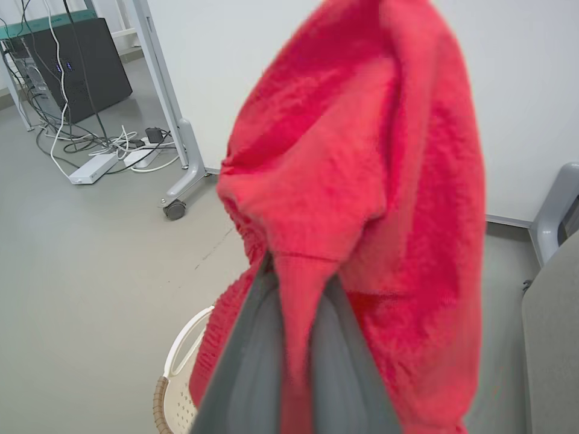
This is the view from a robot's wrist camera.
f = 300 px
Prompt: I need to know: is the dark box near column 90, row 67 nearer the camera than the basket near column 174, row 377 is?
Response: No.

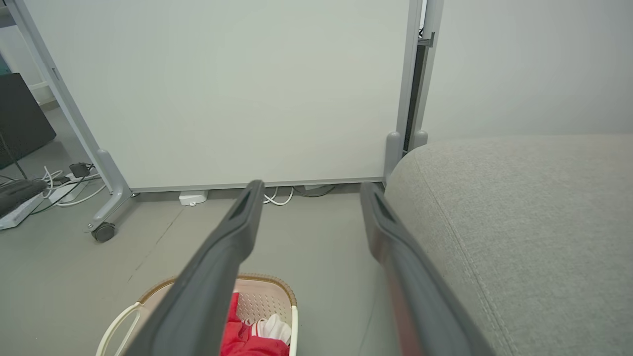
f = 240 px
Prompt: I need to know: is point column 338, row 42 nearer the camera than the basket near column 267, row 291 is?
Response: No.

